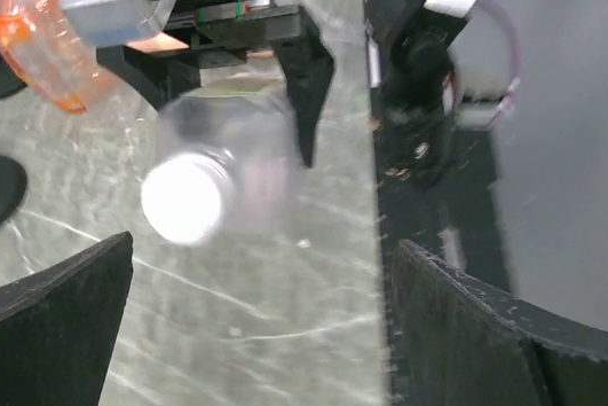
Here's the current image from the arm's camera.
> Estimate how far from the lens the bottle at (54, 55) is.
Looking through the camera, the bottle at (54, 55) is about 485 millimeters away.
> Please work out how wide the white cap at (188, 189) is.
Measured across, the white cap at (188, 189) comes to 39 millimeters.
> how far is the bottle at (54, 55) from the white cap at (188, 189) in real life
The distance from the white cap at (188, 189) to the bottle at (54, 55) is 384 millimeters.
